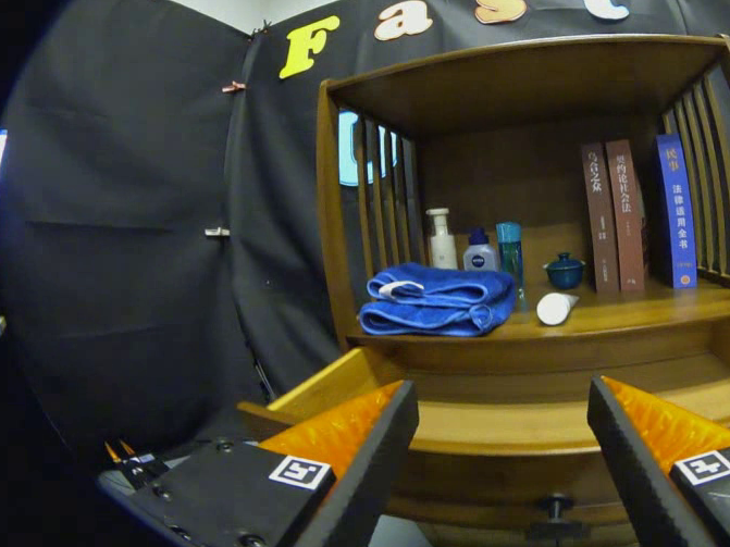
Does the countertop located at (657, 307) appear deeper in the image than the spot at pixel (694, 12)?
Nope
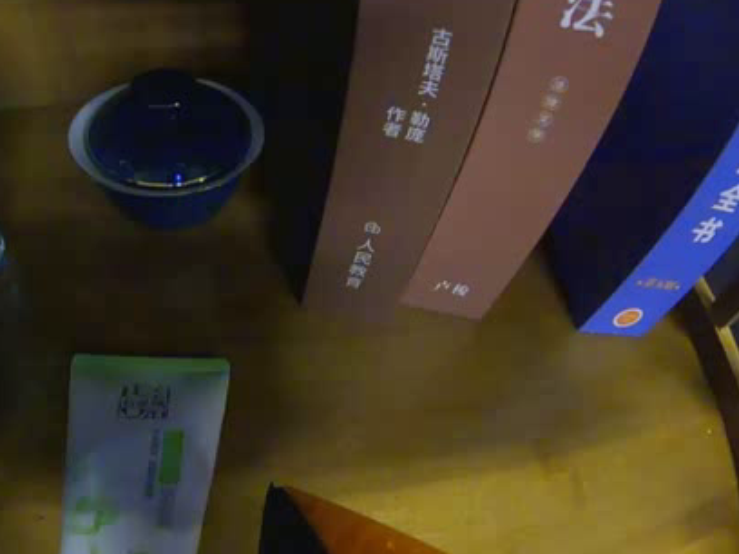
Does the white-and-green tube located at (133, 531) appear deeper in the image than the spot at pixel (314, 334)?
Nope
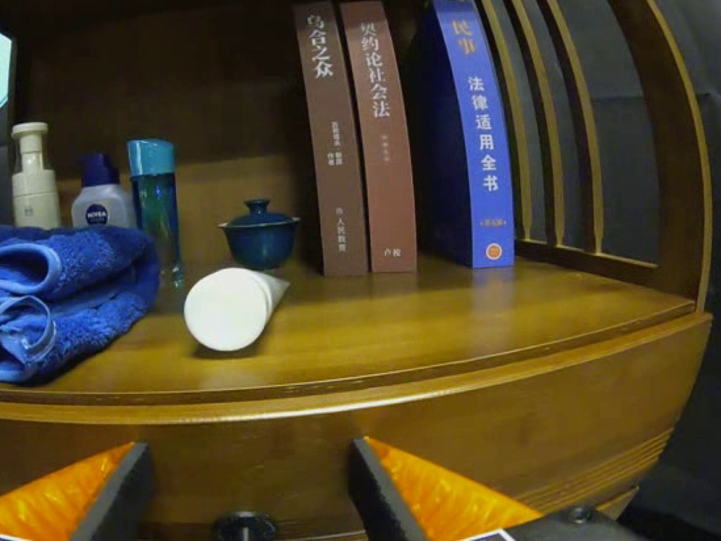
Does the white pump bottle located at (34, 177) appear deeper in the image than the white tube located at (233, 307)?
Yep
